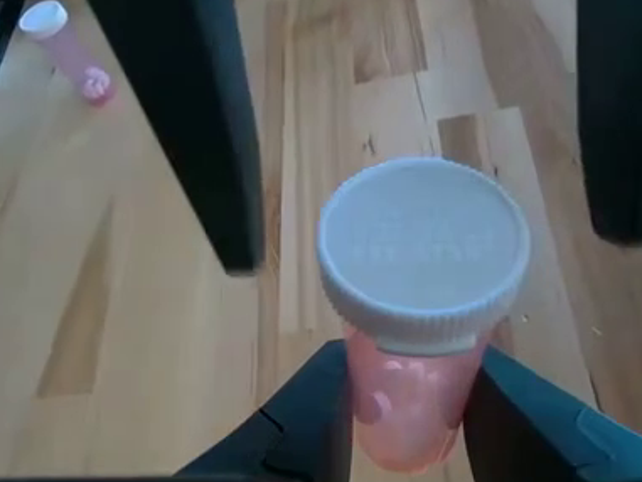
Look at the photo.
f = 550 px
- Would the pink bottle near (46, 17) need a longer hook than the white cap near (423, 235) to pull it in to the camera?
1. no
2. yes
- 2.
- If a flash went off at the camera, which object would its light reach last, the white cap near (423, 235) or the pink bottle near (46, 17)?
1. the pink bottle
2. the white cap
- 1.
- Which side of the pink bottle near (46, 17), right or left as the camera sees it, would you poke so that it slides farther from the white cap near (423, 235)?
1. right
2. left
- 1.
- From the camera's viewpoint, would 'go left of the white cap near (423, 235)' be a good hint for finding the pink bottle near (46, 17)?
1. no
2. yes
- 2.
